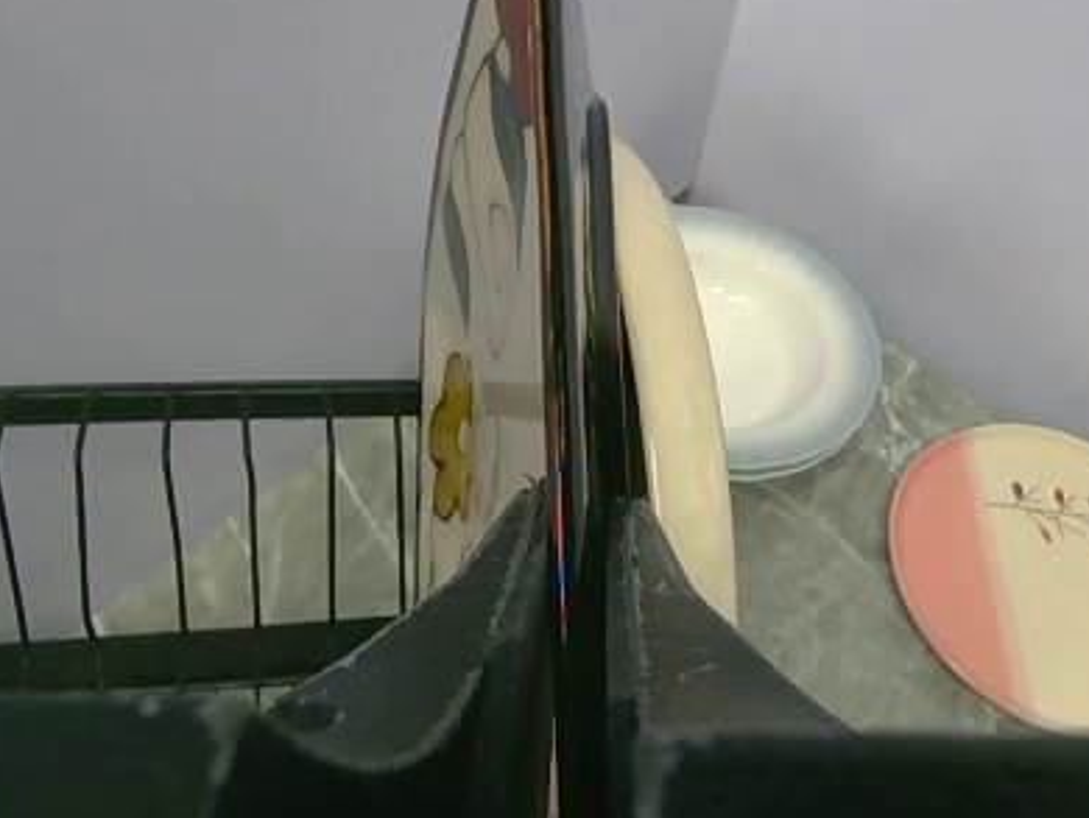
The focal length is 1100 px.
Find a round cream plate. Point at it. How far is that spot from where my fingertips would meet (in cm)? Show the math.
Where the fingertips would meet: pixel (591, 519), depth ≈ 14.9 cm
Round cream plate: pixel (682, 383), depth ≈ 15.5 cm
Forward = object depth - fingertip depth = 15.5 - 14.9 = 0.6 cm
Right of the fingertips ≈ 1.3 cm
Down from the fingertips ≈ -1.8 cm
Total distance = √(forward² + right² + down²) = √(0.6² + 1.3² + (-1.8)²) = 2.3 cm
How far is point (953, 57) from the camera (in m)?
0.648
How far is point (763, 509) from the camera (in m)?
0.649
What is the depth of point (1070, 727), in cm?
58.5
